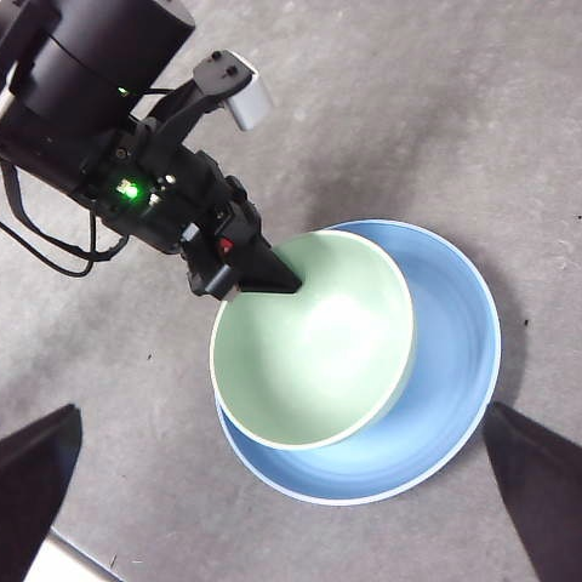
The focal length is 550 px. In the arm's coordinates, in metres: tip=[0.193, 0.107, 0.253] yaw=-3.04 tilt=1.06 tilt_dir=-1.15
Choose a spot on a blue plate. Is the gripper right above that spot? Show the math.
Blue plate: pixel (403, 449)
Where the gripper would land: (493, 565)
Error right in the picture ≈ -0.038 m
Error up in the picture ≈ 0.065 m
Picture right, in the arm's axes = (cos(yaw), sin(yaw)) = (cos(-3.04), sin(-3.04)) = (-0.995, -0.101)
Picture up, in the arm's axes = (-sin(yaw), cos(yaw)) = (0.101, -0.995)
Move = error right · picture right + error up · picture up = -0.038 · (-0.995, -0.101) + 0.065 · (0.101, -0.995) = (0.044, -0.061) m
Target = tip + move = (0.193, 0.107) + (0.044, -0.061) = (0.237, 0.046) m
Length of the move = √(0.044² + (-0.061)²) = 0.075 m
Lined up (within 0.02 m)? 0.075 ≥ 0.02, so no
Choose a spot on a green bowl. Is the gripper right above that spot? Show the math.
Green bowl: pixel (312, 364)
Where the gripper would land: (493, 565)
Error right in the picture ≈ -0.091 m
Error up in the picture ≈ 0.128 m
Picture right, in the arm's axes = (cos(yaw), sin(yaw)) = (cos(-3.04), sin(-3.04)) = (-0.995, -0.101)
Picture up, in the arm's axes = (-sin(yaw), cos(yaw)) = (0.101, -0.995)
Move = error right · picture right + error up · picture up = -0.091 · (-0.995, -0.101) + 0.128 · (0.101, -0.995) = (0.103, -0.118) m
Target = tip + move = (0.193, 0.107) + (0.103, -0.118) = (0.296, -0.011) m
Length of the move = √(0.103² + (-0.118)²) = 0.157 m
Lined up (within 0.02 m)? 0.157 ≥ 0.02, so no
